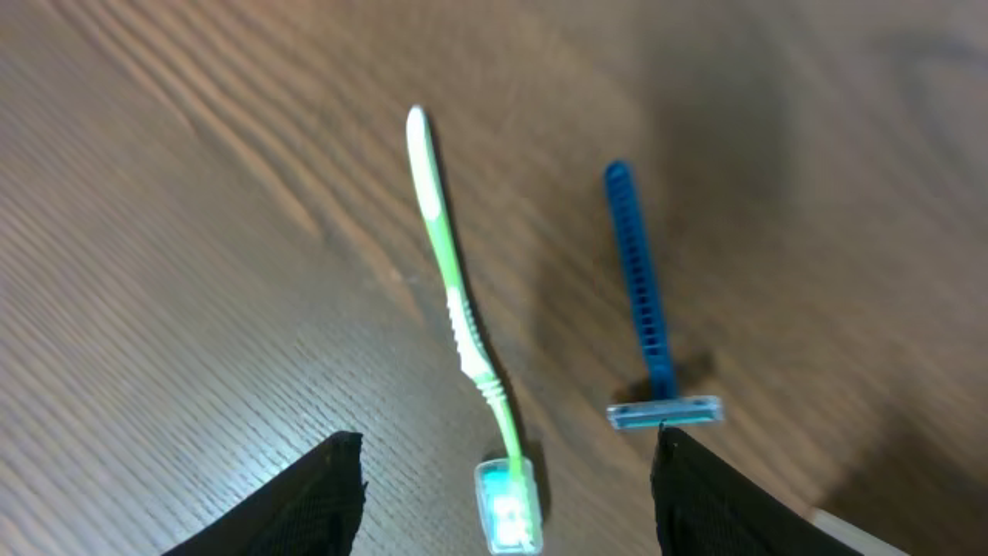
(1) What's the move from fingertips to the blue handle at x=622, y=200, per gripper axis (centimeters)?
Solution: right 6 cm, up 1 cm, forward 14 cm
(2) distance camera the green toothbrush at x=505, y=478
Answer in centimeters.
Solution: about 20 cm
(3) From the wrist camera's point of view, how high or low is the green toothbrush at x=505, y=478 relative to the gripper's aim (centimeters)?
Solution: down 9 cm
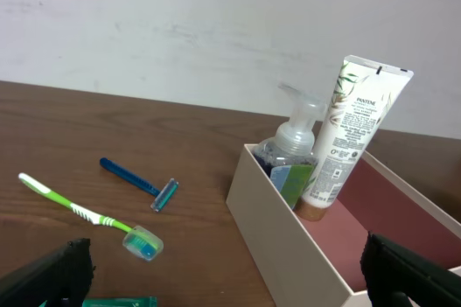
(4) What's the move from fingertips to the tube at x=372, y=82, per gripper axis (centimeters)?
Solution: right 16 cm, up 1 cm, forward 23 cm
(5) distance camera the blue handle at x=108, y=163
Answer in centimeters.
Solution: about 38 cm
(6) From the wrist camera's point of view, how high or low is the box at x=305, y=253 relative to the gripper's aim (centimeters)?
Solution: down 10 cm
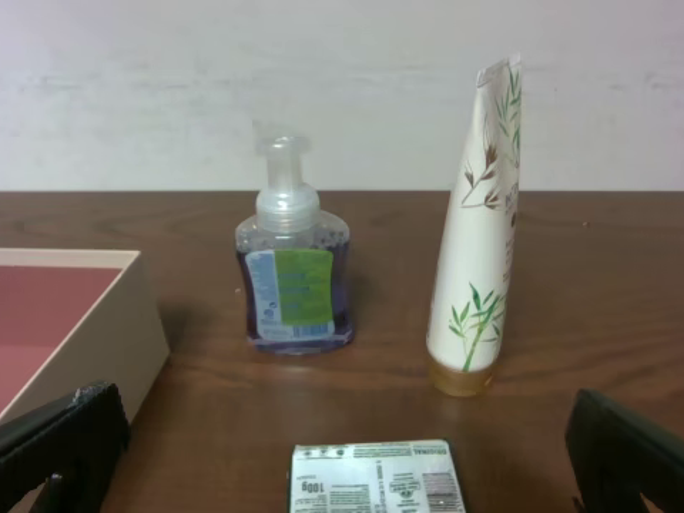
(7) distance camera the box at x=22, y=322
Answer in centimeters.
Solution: about 35 cm
